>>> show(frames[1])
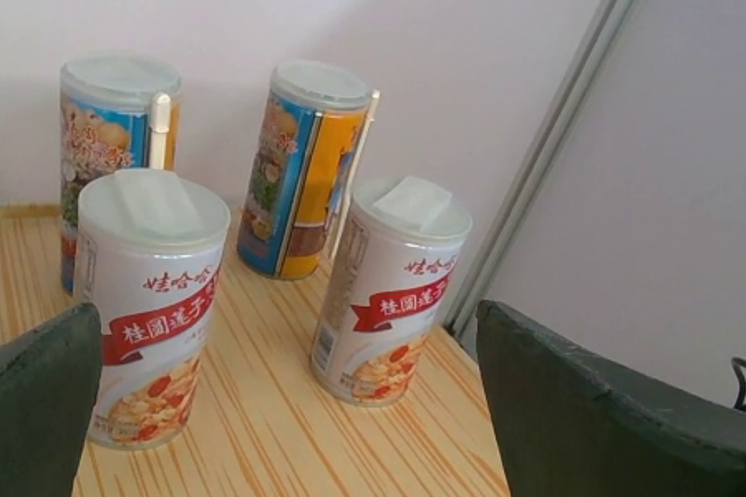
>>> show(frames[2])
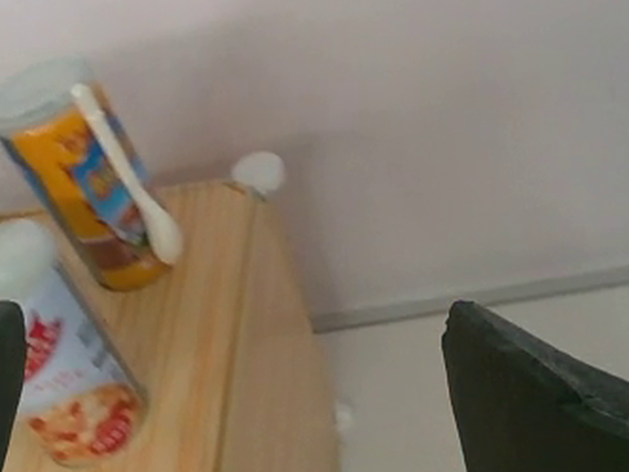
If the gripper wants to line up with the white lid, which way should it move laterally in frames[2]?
left
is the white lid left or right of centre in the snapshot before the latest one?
left
